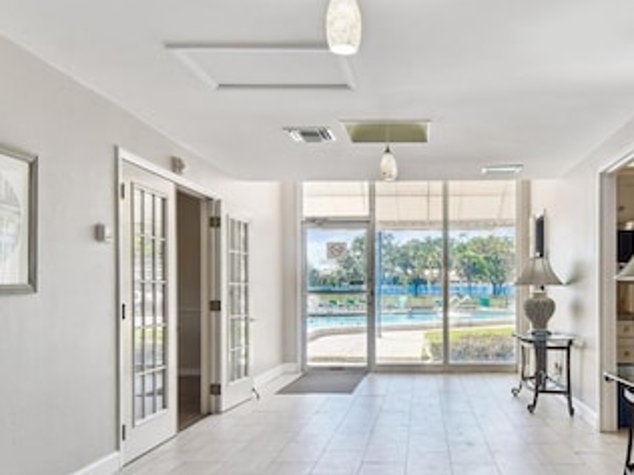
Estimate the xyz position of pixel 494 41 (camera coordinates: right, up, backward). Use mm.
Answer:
(875, 957, -2944)

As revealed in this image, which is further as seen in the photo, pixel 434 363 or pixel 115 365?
pixel 434 363

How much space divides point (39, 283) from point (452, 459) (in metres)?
2.74

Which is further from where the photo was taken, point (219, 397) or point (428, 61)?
point (219, 397)

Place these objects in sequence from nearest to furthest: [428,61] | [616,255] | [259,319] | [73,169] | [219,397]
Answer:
[428,61] → [73,169] → [616,255] → [219,397] → [259,319]

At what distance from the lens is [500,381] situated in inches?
287

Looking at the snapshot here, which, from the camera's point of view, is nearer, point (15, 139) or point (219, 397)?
point (15, 139)

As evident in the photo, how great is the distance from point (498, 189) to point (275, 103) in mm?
5021

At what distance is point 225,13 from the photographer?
284 cm

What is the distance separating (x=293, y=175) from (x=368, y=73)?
319cm

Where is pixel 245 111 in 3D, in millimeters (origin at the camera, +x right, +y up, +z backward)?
(-454, 848, -4338)

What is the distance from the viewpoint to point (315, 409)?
597cm

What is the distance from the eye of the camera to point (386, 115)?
427cm

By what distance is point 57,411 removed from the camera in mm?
3598

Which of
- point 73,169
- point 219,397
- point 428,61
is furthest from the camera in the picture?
point 219,397

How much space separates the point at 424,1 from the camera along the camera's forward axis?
2.58 meters

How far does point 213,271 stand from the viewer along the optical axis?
20.2 feet

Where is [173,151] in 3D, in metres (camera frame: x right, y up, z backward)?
(-1.12, 0.68, -5.25)

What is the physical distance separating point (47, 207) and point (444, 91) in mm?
2354

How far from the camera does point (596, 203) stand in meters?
4.94

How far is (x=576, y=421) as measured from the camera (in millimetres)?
5044

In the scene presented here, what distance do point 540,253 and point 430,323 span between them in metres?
2.02

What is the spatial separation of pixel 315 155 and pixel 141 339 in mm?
2183
